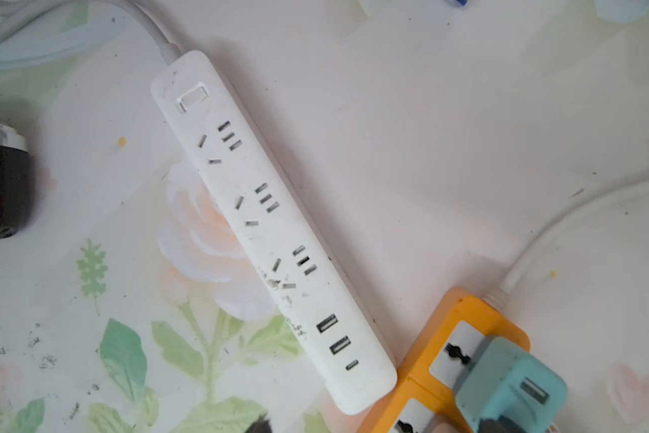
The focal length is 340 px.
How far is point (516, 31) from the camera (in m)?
0.219
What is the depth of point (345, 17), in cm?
22.5
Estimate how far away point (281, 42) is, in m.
0.228
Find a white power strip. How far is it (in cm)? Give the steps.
Pixel: (196, 98)
Edges: (174, 62), (375, 401)
Span in the image = sqrt((375 - 174)^2 + (401 - 62)^2) = 394 px
Real span ≈ 22.5 cm
Depth = focal length * real span / span in the image = 340 * 22.5 / 394 = 19.4 cm
